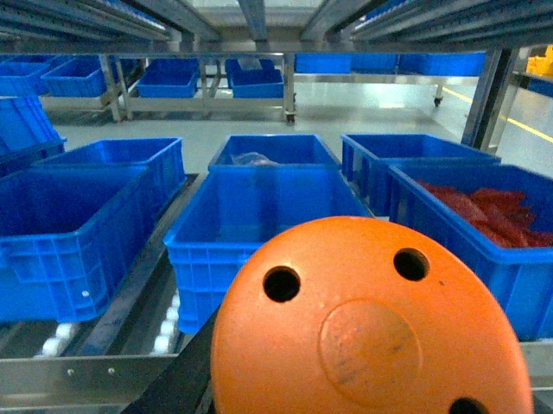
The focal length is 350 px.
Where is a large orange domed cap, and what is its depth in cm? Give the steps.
Position in the image: (352, 315)
Opposite edges: (218, 315), (505, 315)
Size in pixels = 505 - 218 = 287 px
True size ≈ 6.0 cm
Distance from the camera = focal length · true size / size in pixels = 350 · 6.0 / 287 = 7.3 cm
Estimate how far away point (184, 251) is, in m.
0.497
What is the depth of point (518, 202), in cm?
87.4
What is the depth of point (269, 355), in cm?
7.0
